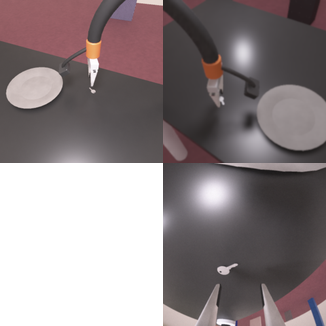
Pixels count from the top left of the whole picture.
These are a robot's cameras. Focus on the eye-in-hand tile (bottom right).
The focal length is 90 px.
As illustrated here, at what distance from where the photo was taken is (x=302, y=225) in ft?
0.360

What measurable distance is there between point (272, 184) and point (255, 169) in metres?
0.025

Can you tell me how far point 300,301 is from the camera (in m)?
1.919

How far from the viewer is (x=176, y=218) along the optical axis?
103 mm

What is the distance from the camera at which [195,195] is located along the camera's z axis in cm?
9.1

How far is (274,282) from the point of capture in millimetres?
170

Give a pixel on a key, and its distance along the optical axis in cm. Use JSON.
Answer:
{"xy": [225, 268], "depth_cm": 14.4}

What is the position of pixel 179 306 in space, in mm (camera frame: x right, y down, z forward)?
(-299, 284, 289)

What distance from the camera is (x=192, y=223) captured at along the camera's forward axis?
10.8cm

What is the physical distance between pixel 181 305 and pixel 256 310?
32.2 cm

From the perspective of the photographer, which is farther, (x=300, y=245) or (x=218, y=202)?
(x=300, y=245)

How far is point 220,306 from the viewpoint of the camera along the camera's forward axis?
0.234 metres

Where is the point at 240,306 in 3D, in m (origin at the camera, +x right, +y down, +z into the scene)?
(-0.011, 0.180, 0.230)

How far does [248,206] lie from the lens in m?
0.100

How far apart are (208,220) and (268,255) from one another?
0.096 meters

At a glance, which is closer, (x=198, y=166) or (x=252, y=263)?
(x=198, y=166)

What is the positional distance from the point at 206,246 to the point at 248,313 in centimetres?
28.4
